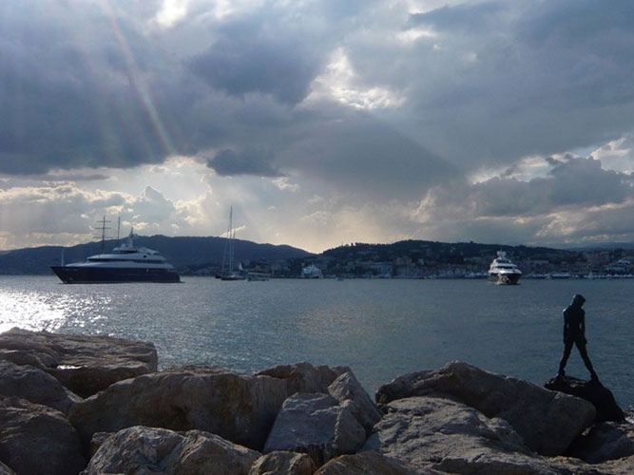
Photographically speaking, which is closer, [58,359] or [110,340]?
[58,359]

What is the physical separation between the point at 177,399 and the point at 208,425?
48cm

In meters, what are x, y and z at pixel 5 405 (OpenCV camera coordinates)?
(-3.61, 1.95, 7.62)

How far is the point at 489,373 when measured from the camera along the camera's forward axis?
34.9 feet

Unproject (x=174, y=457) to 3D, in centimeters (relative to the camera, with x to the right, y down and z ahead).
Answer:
(-121, 188, 558)

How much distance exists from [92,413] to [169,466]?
263 centimetres

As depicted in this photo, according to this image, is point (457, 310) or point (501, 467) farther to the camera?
point (457, 310)

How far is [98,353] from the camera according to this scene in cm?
1249

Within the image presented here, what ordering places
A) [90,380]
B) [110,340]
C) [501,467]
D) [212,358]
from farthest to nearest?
[212,358]
[110,340]
[90,380]
[501,467]

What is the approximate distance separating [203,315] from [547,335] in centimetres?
2351

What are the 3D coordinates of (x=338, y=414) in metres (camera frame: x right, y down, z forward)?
(0.25, 1.99, 7.31)

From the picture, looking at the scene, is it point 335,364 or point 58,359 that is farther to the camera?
point 335,364

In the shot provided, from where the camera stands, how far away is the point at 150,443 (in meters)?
5.71

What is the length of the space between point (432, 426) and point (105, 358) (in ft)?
21.5

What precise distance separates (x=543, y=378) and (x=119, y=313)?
38369mm

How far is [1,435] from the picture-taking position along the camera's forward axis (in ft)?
22.8

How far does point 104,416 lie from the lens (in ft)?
25.1

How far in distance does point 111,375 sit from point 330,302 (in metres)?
55.6

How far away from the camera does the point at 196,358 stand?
24635 mm

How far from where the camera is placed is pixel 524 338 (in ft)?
102

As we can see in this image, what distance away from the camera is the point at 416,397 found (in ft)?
31.7

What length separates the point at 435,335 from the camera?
32973 millimetres

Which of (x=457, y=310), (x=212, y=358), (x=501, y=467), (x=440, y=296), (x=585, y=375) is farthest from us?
(x=440, y=296)
